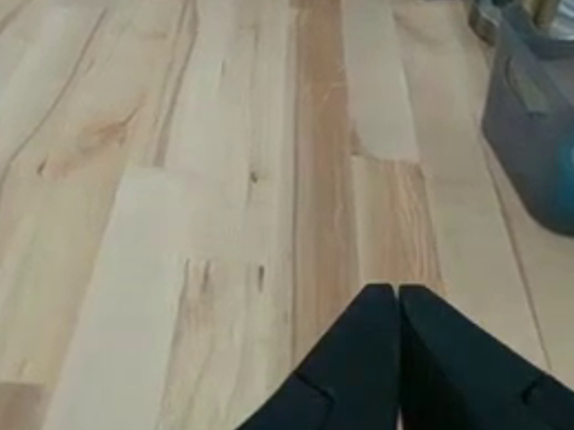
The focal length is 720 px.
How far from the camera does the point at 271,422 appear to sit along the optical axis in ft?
0.215

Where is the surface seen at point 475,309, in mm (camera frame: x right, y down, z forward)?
(95, 47, 359)

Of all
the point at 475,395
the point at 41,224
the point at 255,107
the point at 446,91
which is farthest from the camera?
the point at 446,91

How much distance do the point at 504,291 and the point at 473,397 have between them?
0.316 meters

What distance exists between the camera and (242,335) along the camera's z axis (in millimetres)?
334

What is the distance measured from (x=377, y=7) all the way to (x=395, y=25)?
0.032 meters

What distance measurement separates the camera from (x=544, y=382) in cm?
7.2

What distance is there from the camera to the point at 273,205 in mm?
403

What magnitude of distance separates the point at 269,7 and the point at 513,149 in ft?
0.813

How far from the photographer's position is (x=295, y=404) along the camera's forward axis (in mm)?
69

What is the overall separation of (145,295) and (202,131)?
13.6 cm

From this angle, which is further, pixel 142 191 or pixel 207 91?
pixel 207 91

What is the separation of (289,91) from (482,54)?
0.173m

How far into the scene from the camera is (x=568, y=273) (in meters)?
0.382

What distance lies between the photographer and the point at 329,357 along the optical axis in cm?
7.9

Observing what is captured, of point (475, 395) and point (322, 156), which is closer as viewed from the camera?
point (475, 395)

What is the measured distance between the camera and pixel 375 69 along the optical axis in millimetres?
524

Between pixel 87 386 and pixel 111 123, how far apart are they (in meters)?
0.189

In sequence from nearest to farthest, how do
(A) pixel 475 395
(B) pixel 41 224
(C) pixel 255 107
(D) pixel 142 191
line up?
1. (A) pixel 475 395
2. (B) pixel 41 224
3. (D) pixel 142 191
4. (C) pixel 255 107

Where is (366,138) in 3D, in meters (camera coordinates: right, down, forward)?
(0.052, -0.049, 0.458)

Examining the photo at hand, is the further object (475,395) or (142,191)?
(142,191)

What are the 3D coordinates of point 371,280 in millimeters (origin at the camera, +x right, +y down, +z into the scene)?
(43, 33, 367)

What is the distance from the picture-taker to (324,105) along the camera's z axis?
0.482 metres
